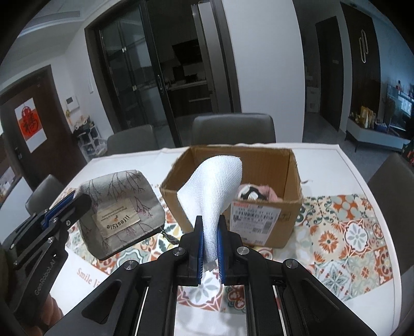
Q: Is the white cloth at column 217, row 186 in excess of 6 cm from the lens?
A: yes
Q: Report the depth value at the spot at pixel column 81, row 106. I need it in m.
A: 1.502 m
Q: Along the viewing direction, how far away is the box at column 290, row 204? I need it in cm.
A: 19.2 cm
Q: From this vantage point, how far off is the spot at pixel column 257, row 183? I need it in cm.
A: 36.3 cm
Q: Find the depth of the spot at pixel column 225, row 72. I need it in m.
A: 1.160 m
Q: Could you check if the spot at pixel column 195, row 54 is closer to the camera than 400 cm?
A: yes
